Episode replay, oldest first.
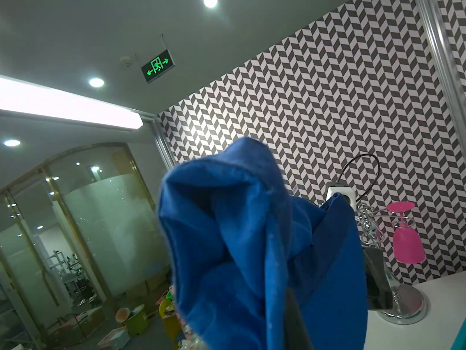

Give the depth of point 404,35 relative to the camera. 539 millimeters
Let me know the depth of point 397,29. 542 millimeters
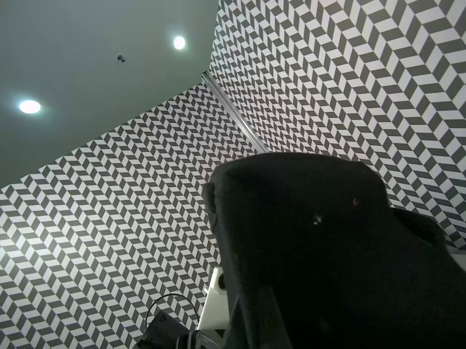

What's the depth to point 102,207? 655 millimeters
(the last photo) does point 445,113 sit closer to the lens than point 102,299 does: yes
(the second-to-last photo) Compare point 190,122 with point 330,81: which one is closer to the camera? point 330,81
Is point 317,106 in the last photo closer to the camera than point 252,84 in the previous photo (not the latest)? yes
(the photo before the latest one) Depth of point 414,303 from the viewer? 524 millimeters
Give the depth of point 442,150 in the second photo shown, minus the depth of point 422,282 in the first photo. -221 millimeters
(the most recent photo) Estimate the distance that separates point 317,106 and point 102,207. 726 millimeters
